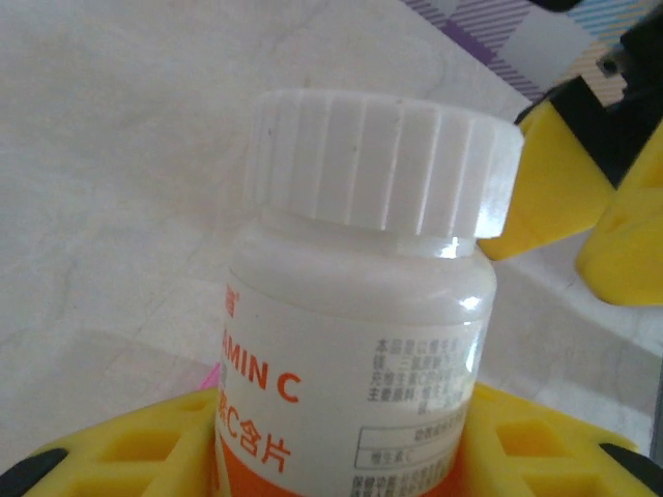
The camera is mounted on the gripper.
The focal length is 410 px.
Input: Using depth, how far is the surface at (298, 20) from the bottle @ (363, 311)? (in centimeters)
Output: Looks like 48.7 cm.
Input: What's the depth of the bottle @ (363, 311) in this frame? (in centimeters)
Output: It's about 5.5 cm away.
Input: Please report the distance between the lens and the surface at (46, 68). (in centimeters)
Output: The depth is 32.8 cm.
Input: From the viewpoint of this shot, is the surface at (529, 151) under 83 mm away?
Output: nope
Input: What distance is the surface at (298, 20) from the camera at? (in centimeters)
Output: Somewhere near 46.0 cm.
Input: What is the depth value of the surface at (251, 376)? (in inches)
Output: Looks like 2.5 in.
